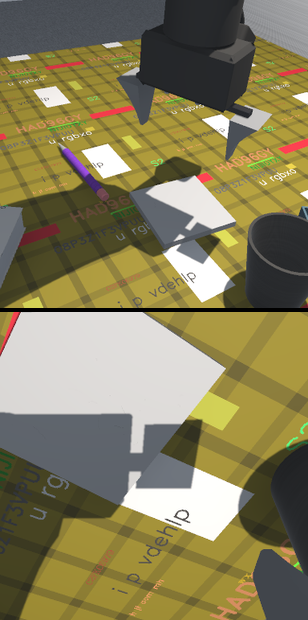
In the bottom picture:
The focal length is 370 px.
I want the one farther from the camera, point (x=263, y=536) or the tile at (x=90, y=384). Answer in a sentence.
From the camera's viewpoint, the farther of point (x=263, y=536) and the tile at (x=90, y=384) is point (x=263, y=536).
How much distance separates the camera from point (x=214, y=606)? I need it in mm. Answer in a sentence.
The depth of point (x=214, y=606) is 296 mm.
depth from camera for point (x=124, y=440)
I need it in mm. Answer in a sentence.
Relative to the camera, point (x=124, y=440) sits at a depth of 201 mm.
In three-dimensional space, how far apart are point (x=111, y=589) and the tile at (x=90, y=384)? I need it in mm. Answer in a sentence.
distance from point (x=111, y=589) to the tile at (x=90, y=384) is roughly 160 mm
